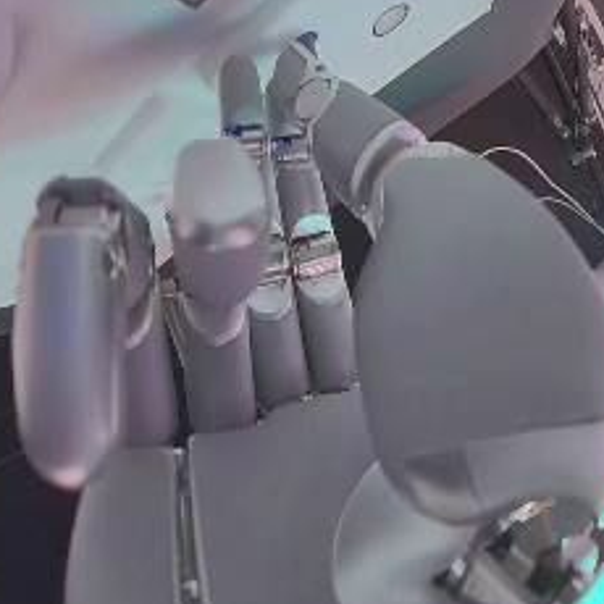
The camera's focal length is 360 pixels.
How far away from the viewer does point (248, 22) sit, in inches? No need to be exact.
5 in.
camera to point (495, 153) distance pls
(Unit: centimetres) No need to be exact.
62 cm.
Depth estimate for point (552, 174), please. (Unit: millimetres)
581 mm.
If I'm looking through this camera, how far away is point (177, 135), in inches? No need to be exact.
6 in.
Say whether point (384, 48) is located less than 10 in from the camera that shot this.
Yes.
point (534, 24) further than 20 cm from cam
Yes.
